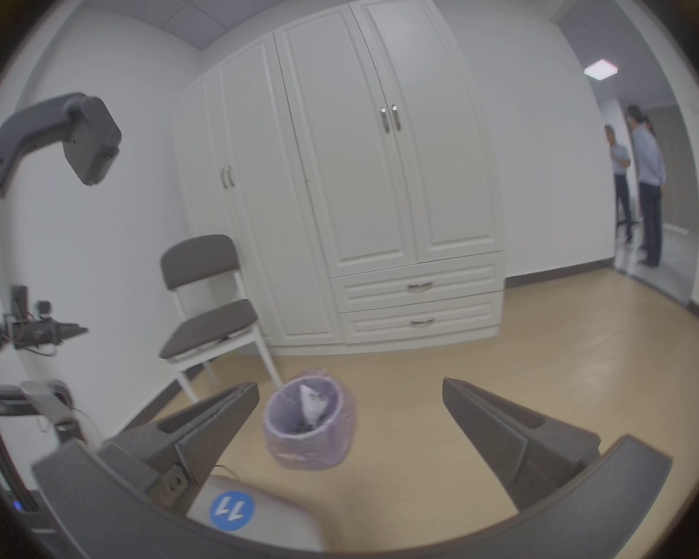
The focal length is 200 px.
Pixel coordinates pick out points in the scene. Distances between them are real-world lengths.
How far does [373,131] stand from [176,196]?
4.441 ft

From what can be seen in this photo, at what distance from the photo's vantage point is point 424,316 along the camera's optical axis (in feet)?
2.933

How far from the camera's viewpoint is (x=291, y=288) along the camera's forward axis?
973mm

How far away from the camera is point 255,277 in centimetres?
99.0

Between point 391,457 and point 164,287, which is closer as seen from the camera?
point 391,457

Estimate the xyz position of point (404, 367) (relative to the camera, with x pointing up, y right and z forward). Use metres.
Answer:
(-0.408, 0.259, 0.864)

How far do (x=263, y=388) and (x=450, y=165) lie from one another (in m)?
1.319

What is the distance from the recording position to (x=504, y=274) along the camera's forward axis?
0.763 meters

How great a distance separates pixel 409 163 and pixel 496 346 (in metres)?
0.920

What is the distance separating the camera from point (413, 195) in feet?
2.442

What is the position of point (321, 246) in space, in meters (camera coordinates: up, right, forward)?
(0.147, -0.121, 0.877)

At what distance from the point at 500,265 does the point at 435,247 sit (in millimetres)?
316

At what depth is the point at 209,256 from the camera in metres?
0.853

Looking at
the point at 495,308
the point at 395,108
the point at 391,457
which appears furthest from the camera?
the point at 495,308

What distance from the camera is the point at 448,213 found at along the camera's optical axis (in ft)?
2.429

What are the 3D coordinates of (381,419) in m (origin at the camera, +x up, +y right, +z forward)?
(-0.506, 0.118, 0.628)

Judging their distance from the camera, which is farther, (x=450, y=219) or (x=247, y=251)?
(x=247, y=251)

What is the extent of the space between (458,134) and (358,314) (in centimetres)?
89.2

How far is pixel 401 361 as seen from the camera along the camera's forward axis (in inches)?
35.71

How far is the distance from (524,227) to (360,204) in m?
1.248

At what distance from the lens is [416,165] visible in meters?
0.703

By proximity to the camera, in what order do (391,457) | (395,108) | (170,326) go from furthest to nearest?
(170,326) > (395,108) > (391,457)

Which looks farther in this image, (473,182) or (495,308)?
(495,308)
